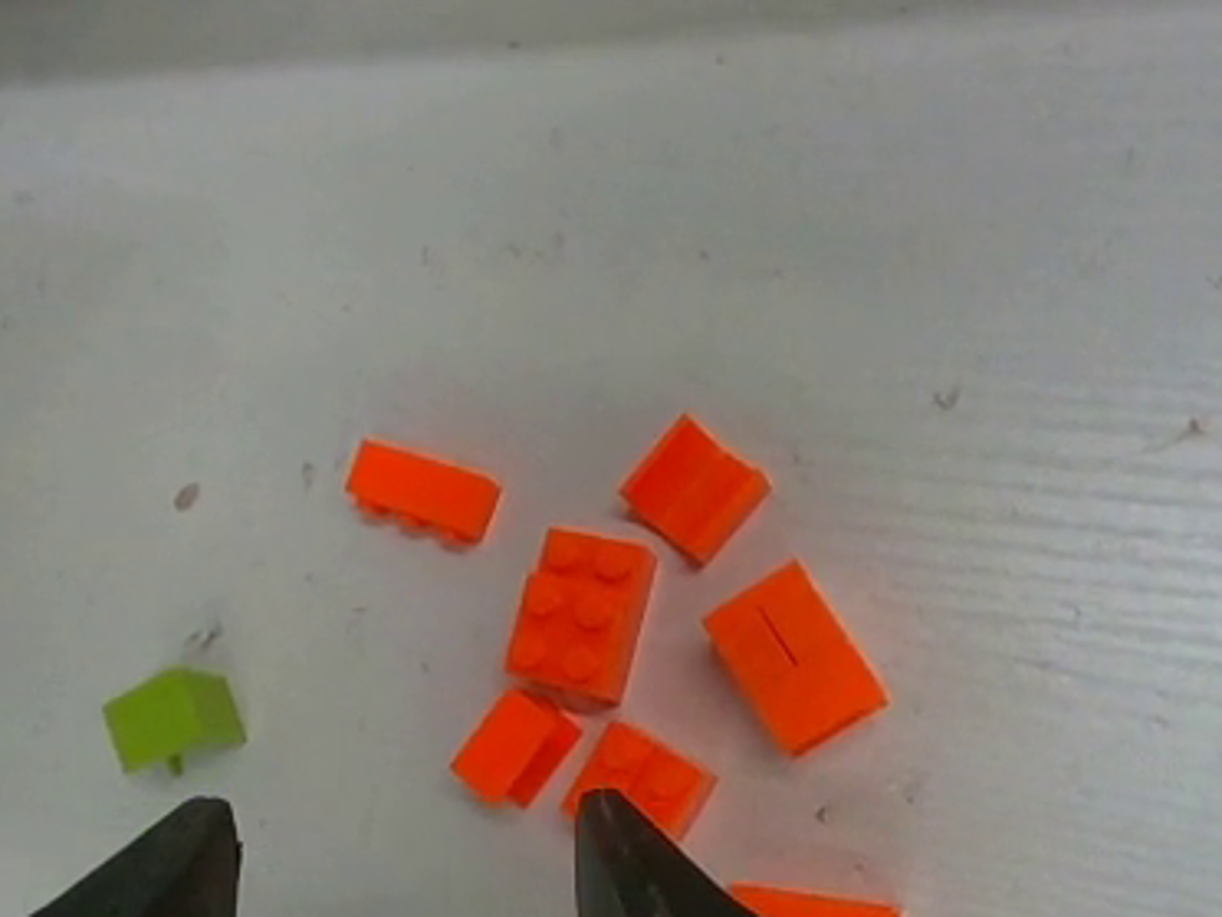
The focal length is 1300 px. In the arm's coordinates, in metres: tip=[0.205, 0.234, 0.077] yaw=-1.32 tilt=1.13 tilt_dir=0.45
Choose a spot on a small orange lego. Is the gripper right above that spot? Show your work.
Small orange lego: pixel (694, 494)
Spot straight below the gripper: (561, 850)
Gap right in the image ≈ 0.025 m
Gap up in the image ≈ 0.052 m
Image right, in the arm's axes = (cos(yaw), sin(yaw)) = (cos(-1.32), sin(-1.32)) = (0.248, -0.969)
Image up, in the arm's axes = (-sin(yaw), cos(yaw)) = (0.969, 0.248)
Move = gap right * image right + gap up * image up = 0.025 * (0.248, -0.969) + 0.052 * (0.969, 0.248) = (0.057, -0.011) m
Goal = tip + move = (0.205, 0.234) + (0.057, -0.011) = (0.262, 0.223) m
Distance to move = sqrt(0.057^2 + (-0.011)^2) = 0.058 m
Lined up (within 0.02 m)? 0.058 >= 0.02, so no
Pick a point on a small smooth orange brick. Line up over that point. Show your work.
Small smooth orange brick: pixel (527, 734)
Spot straight below the gripper: (561, 850)
Gap right in the image ≈ -0.001 m
Gap up in the image ≈ 0.017 m
Image right, in the arm's axes = (cos(yaw), sin(yaw)) = (cos(-1.32), sin(-1.32)) = (0.248, -0.969)
Image up, in the arm's axes = (-sin(yaw), cos(yaw)) = (0.969, 0.248)
Move = gap right * image right + gap up * image up = -0.001 * (0.248, -0.969) + 0.017 * (0.969, 0.248) = (0.016, 0.005) m
Goal = tip + move = (0.205, 0.234) + (0.016, 0.005) = (0.221, 0.239) m
Distance to move = sqrt(0.016^2 + 0.005^2) = 0.017 m
Lined up to begin with (within 0.02 m)? 0.017 < 0.02, so yes
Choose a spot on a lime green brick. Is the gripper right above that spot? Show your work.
Lime green brick: pixel (169, 718)
Spot straight below the gripper: (561, 850)
Gap right in the image ≈ -0.061 m
Gap up in the image ≈ 0.023 m
Image right, in the arm's axes = (cos(yaw), sin(yaw)) = (cos(-1.32), sin(-1.32)) = (0.248, -0.969)
Image up, in the arm's axes = (-sin(yaw), cos(yaw)) = (0.969, 0.248)
Move = gap right * image right + gap up * image up = -0.061 * (0.248, -0.969) + 0.023 * (0.969, 0.248) = (0.007, 0.065) m
Goal = tip + move = (0.205, 0.234) + (0.007, 0.065) = (0.212, 0.299) m
Distance to move = sqrt(0.007^2 + 0.065^2) = 0.065 m
Lined up (within 0.02 m)? 0.065 >= 0.02, so no
